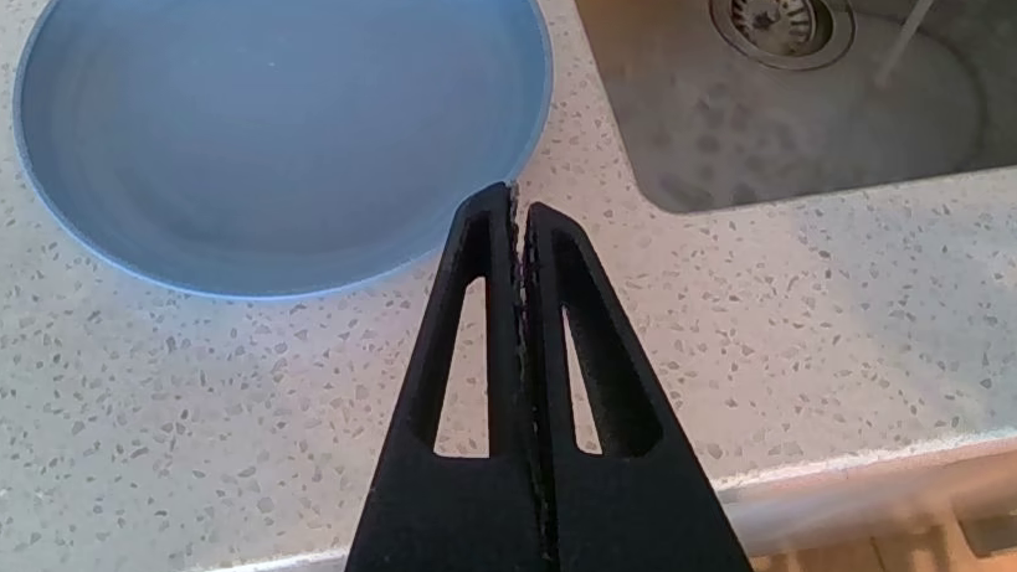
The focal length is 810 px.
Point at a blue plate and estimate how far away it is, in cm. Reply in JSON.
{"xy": [284, 75], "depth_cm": 32.3}
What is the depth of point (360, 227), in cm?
29.1
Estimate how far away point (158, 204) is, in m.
0.289
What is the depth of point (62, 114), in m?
0.294
